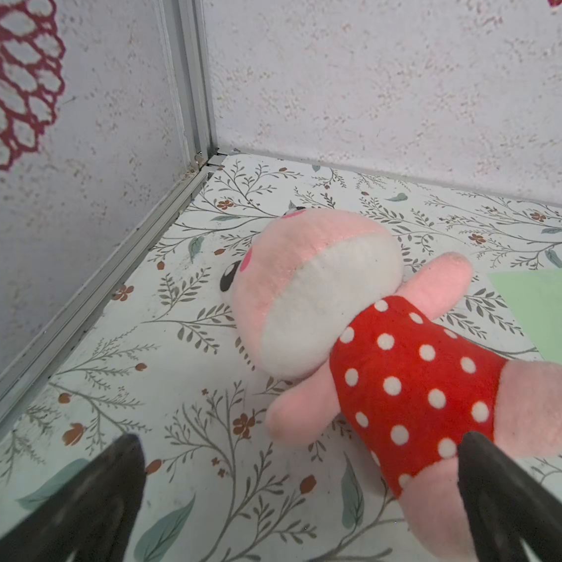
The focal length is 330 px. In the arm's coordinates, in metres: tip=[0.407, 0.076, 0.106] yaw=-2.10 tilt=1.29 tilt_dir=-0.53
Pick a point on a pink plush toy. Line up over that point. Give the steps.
Pink plush toy: pixel (334, 325)
Spot straight below the gripper: (296, 535)
Error right in the picture ≈ 0.017 m
Error up in the picture ≈ 0.074 m
Picture right, in the arm's axes = (cos(yaw), sin(yaw)) = (cos(-2.10), sin(-2.10)) = (-0.505, -0.863)
Picture up, in the arm's axes = (-sin(yaw), cos(yaw)) = (0.863, -0.505)
Move = error right × picture right + error up × picture up = 0.017 × (-0.505, -0.863) + 0.074 × (0.863, -0.505) = (0.055, -0.052) m
Goal = tip + move = (0.407, 0.076) + (0.055, -0.052) = (0.462, 0.024) m
Length of the move = √(0.055² + (-0.052)²) = 0.076 m
Lined up before the move (within 0.02 m)? 0.076 ≥ 0.02, so no
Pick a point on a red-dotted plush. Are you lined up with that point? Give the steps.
Red-dotted plush: pixel (413, 377)
Spot straight below the gripper: (296, 535)
Error right in the picture ≈ 0.054 m
Error up in the picture ≈ 0.045 m
Picture right, in the arm's axes = (cos(yaw), sin(yaw)) = (cos(-2.10), sin(-2.10)) = (-0.505, -0.863)
Picture up, in the arm's axes = (-sin(yaw), cos(yaw)) = (0.863, -0.505)
Move = error right × picture right + error up × picture up = 0.054 × (-0.505, -0.863) + 0.045 × (0.863, -0.505) = (0.012, -0.069) m
Goal = tip + move = (0.407, 0.076) + (0.012, -0.069) = (0.419, 0.007) m
Length of the move = √(0.012² + (-0.069)²) = 0.070 m
Lined up (within 0.02 m)? 0.070 ≥ 0.02, so no
